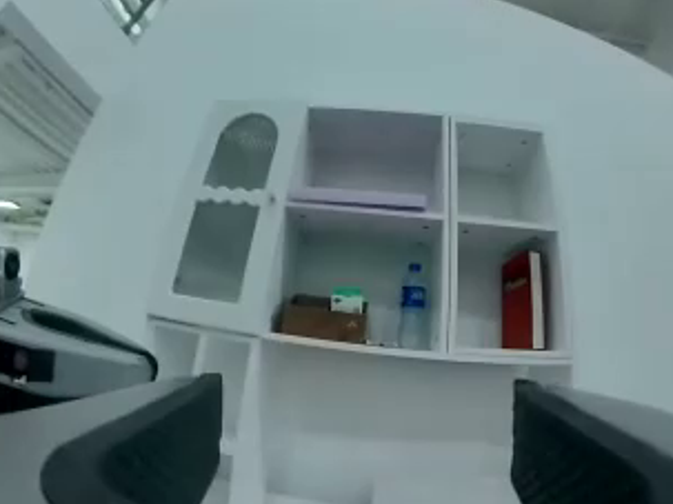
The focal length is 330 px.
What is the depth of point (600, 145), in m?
1.139
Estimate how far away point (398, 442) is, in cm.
81.9
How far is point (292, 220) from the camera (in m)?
0.878
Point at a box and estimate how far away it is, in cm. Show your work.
Location: (307, 314)
Edges: (282, 313), (365, 324)
Apparent span = sqrt((365 - 282)**2 + (324 - 313)**2) = 84 px
Actual span ~ 19.8 cm
Distance from the camera = focal length * actual span / apparent span = 330 * 19.8 / 84 = 77.8 cm
